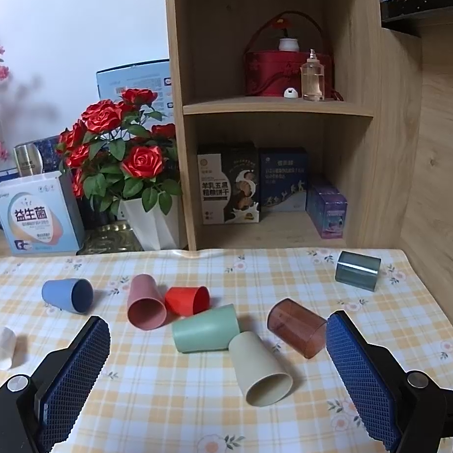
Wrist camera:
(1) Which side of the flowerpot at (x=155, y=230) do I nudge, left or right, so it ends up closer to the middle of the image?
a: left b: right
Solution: a
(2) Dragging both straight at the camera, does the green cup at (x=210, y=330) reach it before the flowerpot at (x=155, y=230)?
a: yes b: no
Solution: a
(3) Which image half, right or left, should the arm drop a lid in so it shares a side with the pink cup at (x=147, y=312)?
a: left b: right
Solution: a
